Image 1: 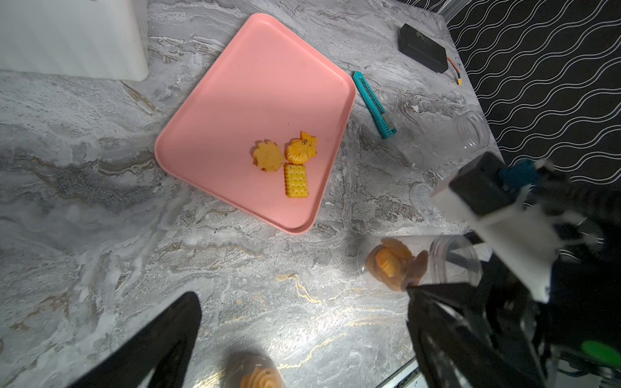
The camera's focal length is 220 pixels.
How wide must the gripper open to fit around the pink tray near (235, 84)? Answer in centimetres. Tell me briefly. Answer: roughly 22.4 centimeters
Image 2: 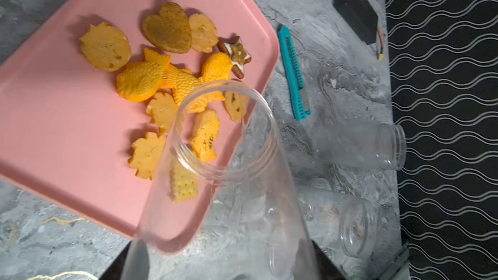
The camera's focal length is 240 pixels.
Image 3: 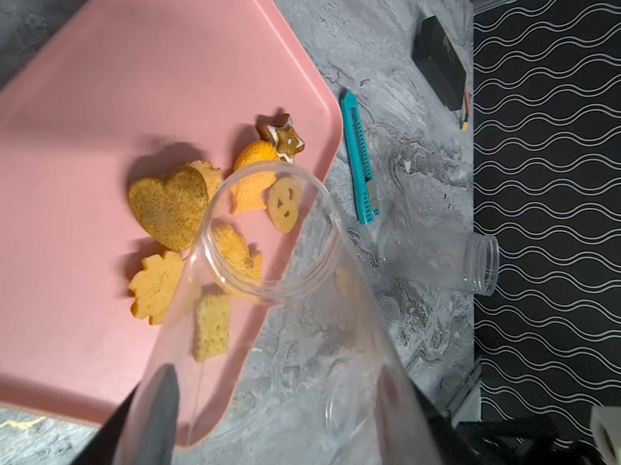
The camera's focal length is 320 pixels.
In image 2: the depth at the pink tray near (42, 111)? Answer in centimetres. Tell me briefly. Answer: Somewhere near 19.5 centimeters.
